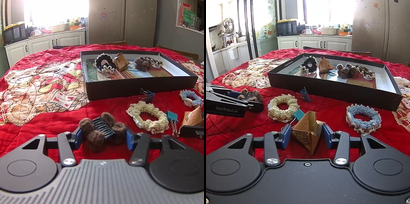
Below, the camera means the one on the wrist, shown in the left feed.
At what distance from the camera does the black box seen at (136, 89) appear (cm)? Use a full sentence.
Relative to the camera, the black box seen at (136, 89) sits at a depth of 22.6 cm.
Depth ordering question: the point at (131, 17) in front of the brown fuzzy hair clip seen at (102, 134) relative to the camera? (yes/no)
no
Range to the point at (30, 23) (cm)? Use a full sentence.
From where the picture was taken, the point at (30, 23) is about 134.6 cm away.
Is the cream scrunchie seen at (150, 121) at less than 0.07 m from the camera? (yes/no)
no
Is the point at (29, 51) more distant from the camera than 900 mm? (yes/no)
yes
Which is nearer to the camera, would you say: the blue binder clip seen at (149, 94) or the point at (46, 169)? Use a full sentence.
Between the blue binder clip seen at (149, 94) and the point at (46, 169), the lens is nearest to the point at (46, 169).
